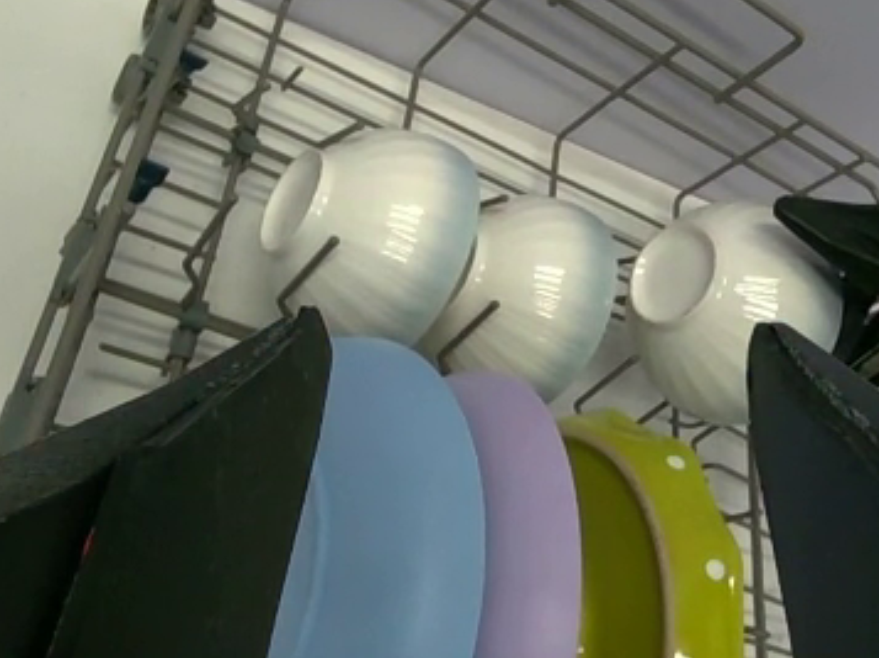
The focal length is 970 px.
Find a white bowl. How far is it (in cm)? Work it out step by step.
Pixel: (720, 269)
Opposite edges: (647, 376), (798, 241)
Apparent size = √((798 − 647)² + (376 − 241)²) = 203 px
Physical size ≈ 10.4 cm
Depth = focal length × physical size ÷ apparent size = 970 × 10.4 ÷ 203 = 49.7 cm
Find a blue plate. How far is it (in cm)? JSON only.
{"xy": [382, 600], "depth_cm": 26.2}
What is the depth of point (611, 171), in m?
0.68
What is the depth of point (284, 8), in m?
0.54
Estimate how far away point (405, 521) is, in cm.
27.3
